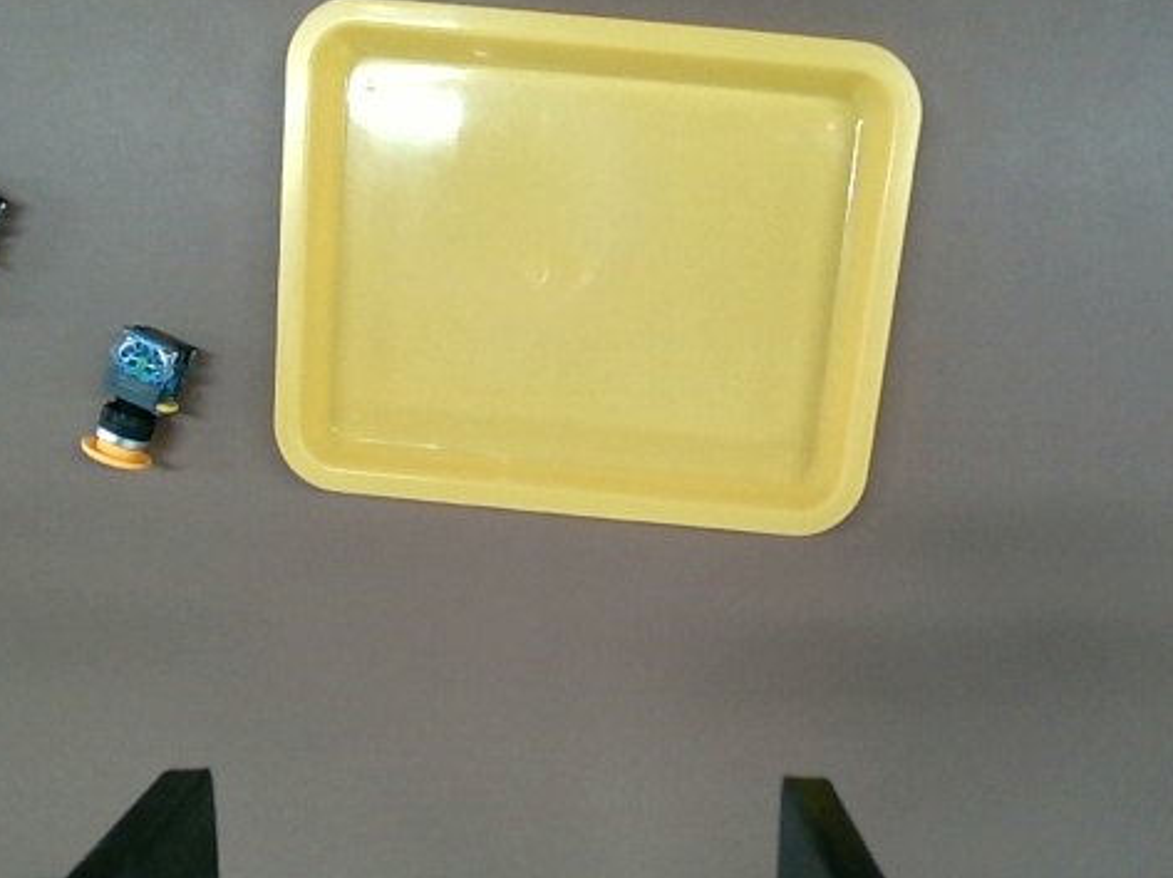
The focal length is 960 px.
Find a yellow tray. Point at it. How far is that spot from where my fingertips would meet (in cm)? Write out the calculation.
Where the fingertips would meet: at (508, 797), depth ≈ 16.4 cm
Yellow tray: at (591, 251), depth ≈ 54.2 cm
Ahead = object depth − fingertip depth = 54.2 − 16.4 = 37.8 cm
Right of the fingertips ≈ 2.2 cm
Down from the fingertips ≈ -17.0 cm
Straight-line distance = √(ahead² + right² + down²) = √(37.8² + 2.2² + (-17.0)²) = 41.5 cm
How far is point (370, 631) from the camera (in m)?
0.591
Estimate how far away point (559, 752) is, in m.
0.601
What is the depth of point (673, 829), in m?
0.608
